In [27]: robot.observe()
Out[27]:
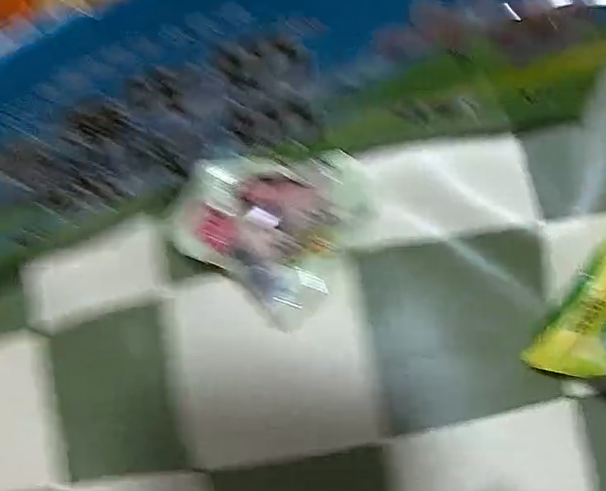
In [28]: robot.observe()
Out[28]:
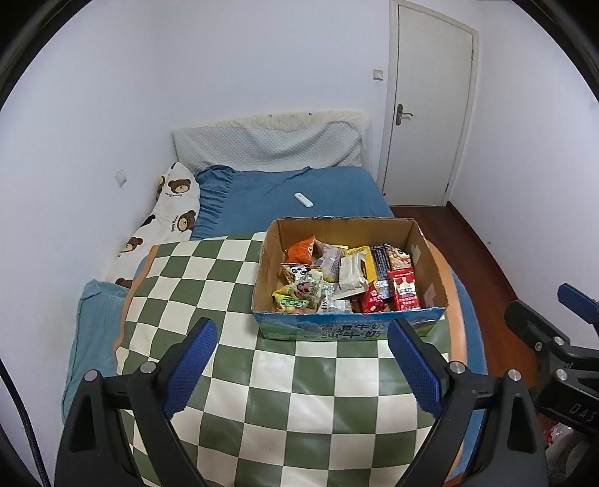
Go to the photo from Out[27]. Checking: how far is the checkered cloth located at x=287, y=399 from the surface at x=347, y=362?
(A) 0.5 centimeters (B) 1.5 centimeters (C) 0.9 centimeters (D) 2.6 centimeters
(D) 2.6 centimeters
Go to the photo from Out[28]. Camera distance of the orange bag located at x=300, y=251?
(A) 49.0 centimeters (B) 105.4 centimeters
(A) 49.0 centimeters
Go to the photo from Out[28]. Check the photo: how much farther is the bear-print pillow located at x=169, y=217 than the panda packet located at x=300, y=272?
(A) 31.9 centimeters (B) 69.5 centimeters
(B) 69.5 centimeters
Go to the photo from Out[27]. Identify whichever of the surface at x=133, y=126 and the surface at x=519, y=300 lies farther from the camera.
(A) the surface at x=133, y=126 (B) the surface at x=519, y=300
(B) the surface at x=519, y=300
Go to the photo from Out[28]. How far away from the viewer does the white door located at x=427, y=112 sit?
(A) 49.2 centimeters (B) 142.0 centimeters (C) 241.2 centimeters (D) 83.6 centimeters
(B) 142.0 centimeters
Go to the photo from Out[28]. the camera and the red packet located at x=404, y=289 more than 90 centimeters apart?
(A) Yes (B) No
(B) No
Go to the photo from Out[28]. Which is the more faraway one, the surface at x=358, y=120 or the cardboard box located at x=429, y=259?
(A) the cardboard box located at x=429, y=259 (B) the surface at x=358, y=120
(B) the surface at x=358, y=120
